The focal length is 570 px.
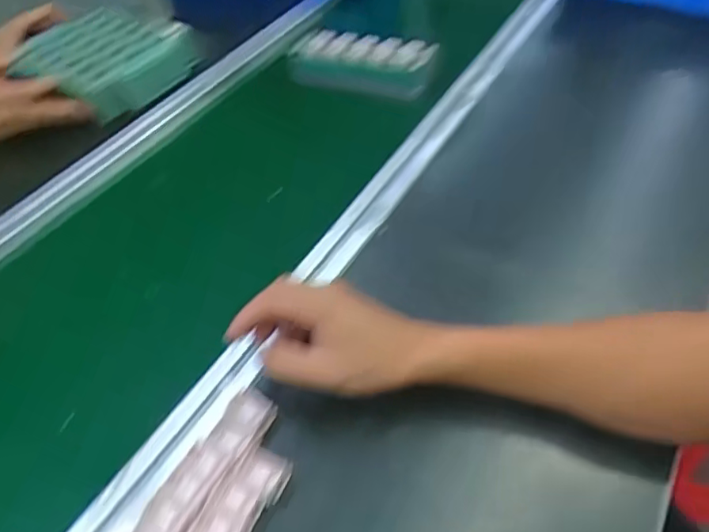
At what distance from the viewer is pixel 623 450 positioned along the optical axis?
392 millimetres

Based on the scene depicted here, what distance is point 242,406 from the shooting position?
43.2cm

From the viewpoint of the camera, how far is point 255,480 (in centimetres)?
39.9

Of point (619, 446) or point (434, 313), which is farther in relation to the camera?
point (434, 313)

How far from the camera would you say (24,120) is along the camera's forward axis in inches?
29.42

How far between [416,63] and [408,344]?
0.448m

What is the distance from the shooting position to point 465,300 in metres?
1.265

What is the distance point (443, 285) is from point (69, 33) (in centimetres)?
80.8

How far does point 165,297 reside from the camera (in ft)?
2.767

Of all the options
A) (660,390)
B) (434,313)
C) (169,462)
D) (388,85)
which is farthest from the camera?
(434,313)

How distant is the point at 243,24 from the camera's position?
3.740ft

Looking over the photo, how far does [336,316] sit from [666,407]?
223 mm

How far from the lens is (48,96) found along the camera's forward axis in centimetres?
72.1

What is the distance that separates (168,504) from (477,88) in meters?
0.607

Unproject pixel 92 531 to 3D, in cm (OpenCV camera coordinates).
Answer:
(-17.5, 17.7, 38.1)

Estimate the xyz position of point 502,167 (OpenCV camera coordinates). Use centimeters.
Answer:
(26.5, -17.7, 102.7)

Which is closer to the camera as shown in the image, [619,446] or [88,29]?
[619,446]

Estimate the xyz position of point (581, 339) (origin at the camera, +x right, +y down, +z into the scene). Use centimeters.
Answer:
(15.8, 5.1, 39.8)

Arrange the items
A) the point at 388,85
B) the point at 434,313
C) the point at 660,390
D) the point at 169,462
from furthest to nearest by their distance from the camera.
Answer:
the point at 434,313, the point at 388,85, the point at 169,462, the point at 660,390

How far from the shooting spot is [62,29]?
777mm

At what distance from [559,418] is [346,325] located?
0.538 ft

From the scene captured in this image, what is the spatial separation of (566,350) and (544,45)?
0.571m

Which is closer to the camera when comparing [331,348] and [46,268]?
[331,348]
